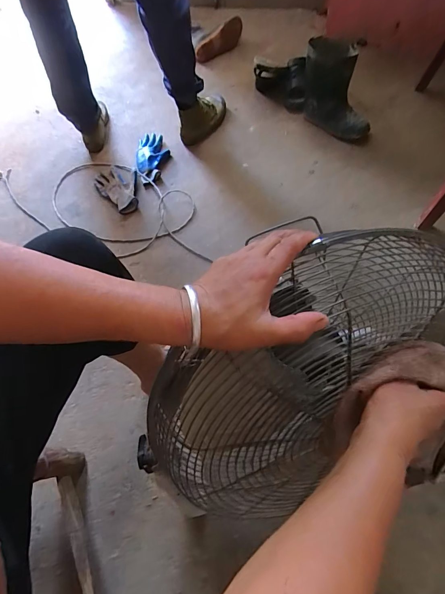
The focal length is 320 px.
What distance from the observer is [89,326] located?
0.886 ft

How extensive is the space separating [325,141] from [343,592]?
3.996 ft

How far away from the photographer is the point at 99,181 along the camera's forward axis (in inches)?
42.44

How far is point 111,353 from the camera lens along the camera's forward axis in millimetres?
531

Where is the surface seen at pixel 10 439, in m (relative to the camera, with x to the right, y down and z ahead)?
(-0.276, 0.186, 0.423)

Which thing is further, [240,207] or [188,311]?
[240,207]

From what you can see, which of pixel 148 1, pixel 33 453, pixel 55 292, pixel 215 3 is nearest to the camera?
pixel 55 292

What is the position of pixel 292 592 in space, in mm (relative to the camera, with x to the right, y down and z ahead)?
(42, 178, 194)

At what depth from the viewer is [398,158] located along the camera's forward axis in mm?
1054

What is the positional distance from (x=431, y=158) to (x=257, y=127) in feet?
1.928

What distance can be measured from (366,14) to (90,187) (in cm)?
129.9

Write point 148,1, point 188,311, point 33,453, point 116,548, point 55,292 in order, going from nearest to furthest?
point 55,292
point 188,311
point 33,453
point 116,548
point 148,1

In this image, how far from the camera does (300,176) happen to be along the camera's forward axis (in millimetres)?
1055

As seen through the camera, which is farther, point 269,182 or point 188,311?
point 269,182

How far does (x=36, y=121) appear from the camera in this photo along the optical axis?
4.212 ft

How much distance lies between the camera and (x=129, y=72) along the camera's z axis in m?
1.397

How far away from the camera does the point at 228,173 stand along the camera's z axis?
1.100 meters

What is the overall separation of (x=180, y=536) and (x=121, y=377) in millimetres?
367

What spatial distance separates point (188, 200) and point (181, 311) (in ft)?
2.731

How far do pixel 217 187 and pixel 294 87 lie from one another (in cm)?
51.4

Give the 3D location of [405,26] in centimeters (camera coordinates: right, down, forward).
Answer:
(73.9, -108.8, 129.6)

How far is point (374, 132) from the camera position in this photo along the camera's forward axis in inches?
44.07

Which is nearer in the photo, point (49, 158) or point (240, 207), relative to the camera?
point (240, 207)
